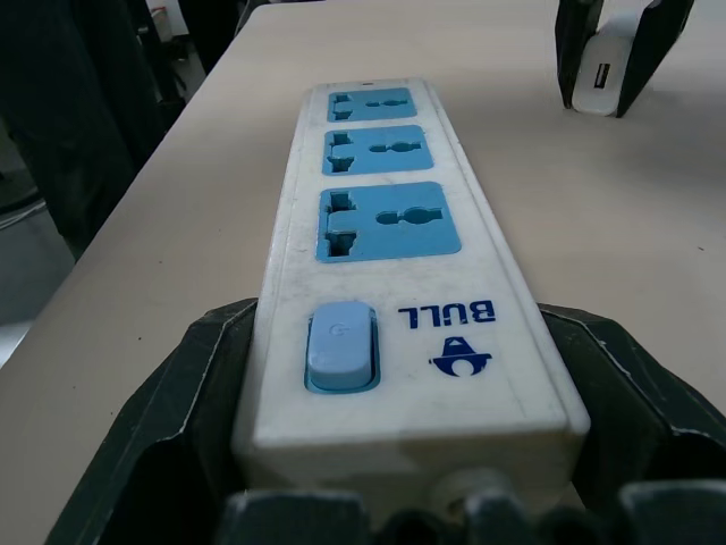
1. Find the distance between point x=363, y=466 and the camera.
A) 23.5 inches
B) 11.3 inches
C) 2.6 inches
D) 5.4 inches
C) 2.6 inches
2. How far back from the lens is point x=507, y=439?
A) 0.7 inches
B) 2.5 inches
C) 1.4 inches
B) 2.5 inches
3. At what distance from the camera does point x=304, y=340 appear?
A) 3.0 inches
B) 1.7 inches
A) 3.0 inches
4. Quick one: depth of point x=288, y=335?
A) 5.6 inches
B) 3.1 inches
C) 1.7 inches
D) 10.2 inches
B) 3.1 inches
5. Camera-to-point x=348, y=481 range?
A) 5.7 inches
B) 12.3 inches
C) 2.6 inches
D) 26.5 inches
C) 2.6 inches
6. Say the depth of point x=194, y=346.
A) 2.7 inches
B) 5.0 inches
A) 2.7 inches
